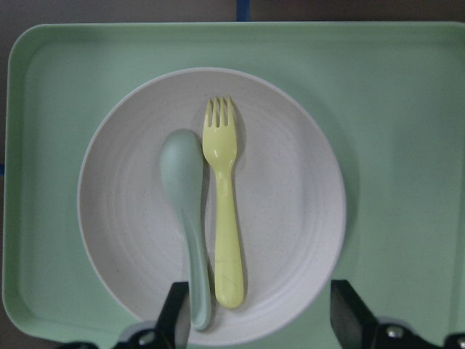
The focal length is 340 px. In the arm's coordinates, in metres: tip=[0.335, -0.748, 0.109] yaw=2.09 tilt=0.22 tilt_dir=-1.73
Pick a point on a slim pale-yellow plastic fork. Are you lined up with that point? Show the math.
Slim pale-yellow plastic fork: at (220, 142)
Where the gripper would land: (273, 254)
Gap right in the image ~ -0.035 m
Gap up in the image ~ 0.086 m
Image right, in the arm's axes = (cos(yaw), sin(yaw)) = (cos(2.09), sin(2.09)) = (-0.496, 0.868)
Image up, in the arm's axes = (-sin(yaw), cos(yaw)) = (-0.868, -0.496)
Move = gap right * image right + gap up * image up = -0.035 * (-0.496, 0.868) + 0.086 * (-0.868, -0.496) = (-0.057, -0.073) m
Target = tip + move = (0.335, -0.748) + (-0.057, -0.073) = (0.278, -0.821) m
Distance to move = sqrt((-0.057)**2 + (-0.073)**2) = 0.093 m
Lined up (within 0.02 m)? 0.093 >= 0.02, so no
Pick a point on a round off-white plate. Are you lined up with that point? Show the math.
Round off-white plate: at (288, 179)
Where the gripper would land: (273, 254)
Gap right in the image ~ 0.013 m
Gap up in the image ~ 0.057 m
Image right, in the arm's axes = (cos(yaw), sin(yaw)) = (cos(2.09), sin(2.09)) = (-0.496, 0.868)
Image up, in the arm's axes = (-sin(yaw), cos(yaw)) = (-0.868, -0.496)
Move = gap right * image right + gap up * image up = 0.013 * (-0.496, 0.868) + 0.057 * (-0.868, -0.496) = (-0.056, -0.017) m
Target = tip + move = (0.335, -0.748) + (-0.056, -0.017) = (0.279, -0.765) m
Distance to move = sqrt((-0.056)**2 + (-0.017)**2) = 0.059 m
Lined up (within 0.02 m)? 0.059 >= 0.02, so no
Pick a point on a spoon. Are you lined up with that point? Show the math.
Spoon: at (182, 158)
Where the gripper would land: (273, 254)
Gap right in the image ~ -0.065 m
Gap up in the image ~ 0.075 m
Image right, in the arm's axes = (cos(yaw), sin(yaw)) = (cos(2.09), sin(2.09)) = (-0.496, 0.868)
Image up, in the arm's axes = (-sin(yaw), cos(yaw)) = (-0.868, -0.496)
Move = gap right * image right + gap up * image up = -0.065 * (-0.496, 0.868) + 0.075 * (-0.868, -0.496) = (-0.033, -0.094) m
Target = tip + move = (0.335, -0.748) + (-0.033, -0.094) = (0.302, -0.842) m
Distance to move = sqrt((-0.033)**2 + (-0.094)**2) = 0.100 m
Lined up (within 0.02 m)? 0.100 >= 0.02, so no
